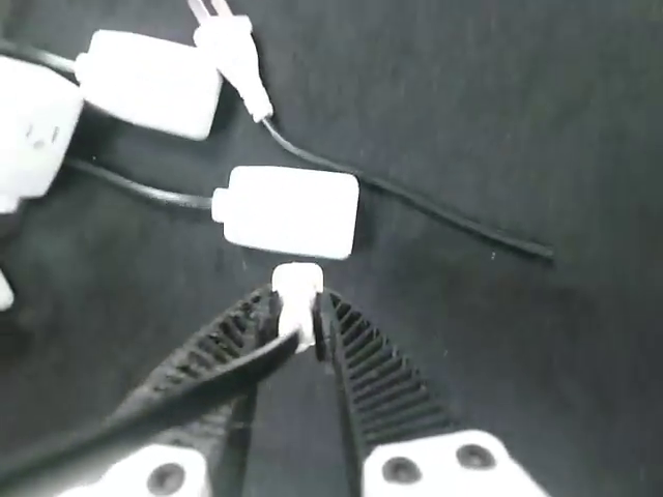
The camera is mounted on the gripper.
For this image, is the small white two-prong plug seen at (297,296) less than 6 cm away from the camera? nope
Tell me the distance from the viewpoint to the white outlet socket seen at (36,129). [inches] 7.0 in
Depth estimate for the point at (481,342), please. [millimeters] 189 mm
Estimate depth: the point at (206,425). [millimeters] 86 mm
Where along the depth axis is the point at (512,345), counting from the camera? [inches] 7.4 in
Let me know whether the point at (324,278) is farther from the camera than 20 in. nope
